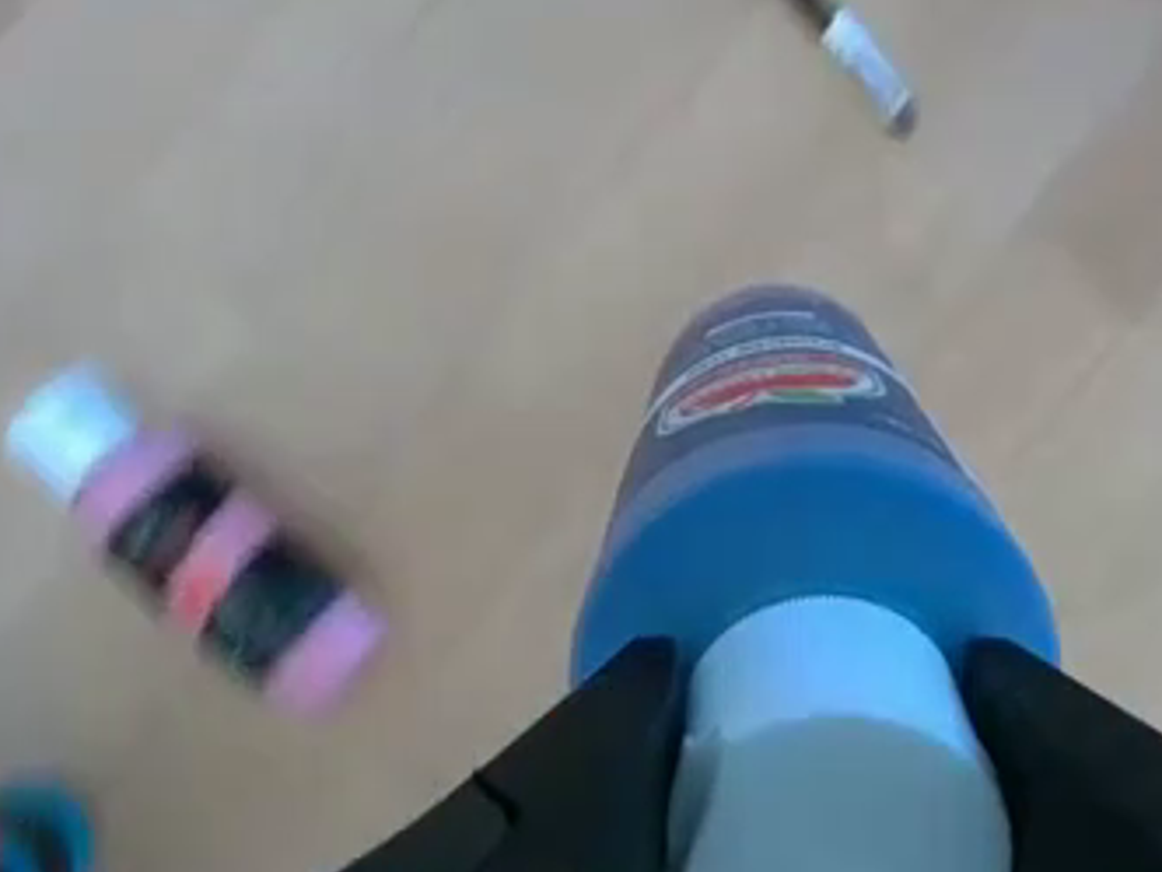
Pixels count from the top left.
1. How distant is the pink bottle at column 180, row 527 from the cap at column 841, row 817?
23.2 centimetres
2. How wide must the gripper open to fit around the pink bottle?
3.3 centimetres
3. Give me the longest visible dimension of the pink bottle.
11.3 centimetres
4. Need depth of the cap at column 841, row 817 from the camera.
8.7 centimetres
